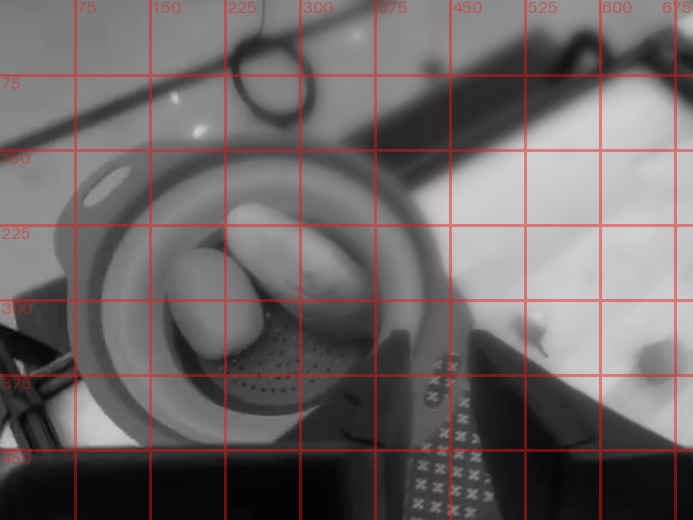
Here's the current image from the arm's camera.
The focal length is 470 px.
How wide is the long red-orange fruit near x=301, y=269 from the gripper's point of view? 5.2 cm.
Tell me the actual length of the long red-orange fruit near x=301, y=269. 12.0 cm.
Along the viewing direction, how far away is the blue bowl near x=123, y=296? 26.6 cm.
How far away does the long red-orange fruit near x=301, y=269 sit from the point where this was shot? 28.4 cm.
